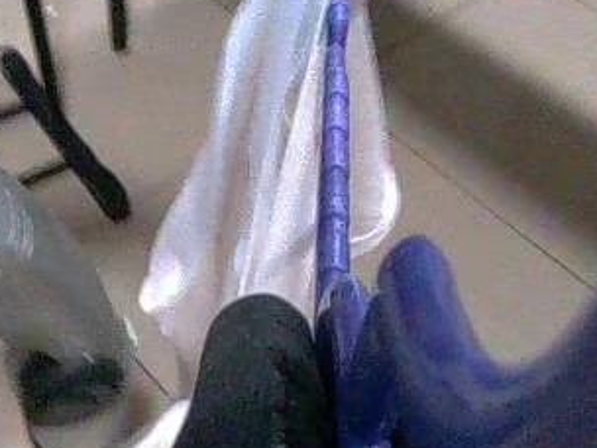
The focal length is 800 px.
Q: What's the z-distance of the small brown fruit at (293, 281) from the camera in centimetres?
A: Not visible
Q: i need the depth for the white cloth at (281, 150)
Answer in centimetres.
A: 14.9
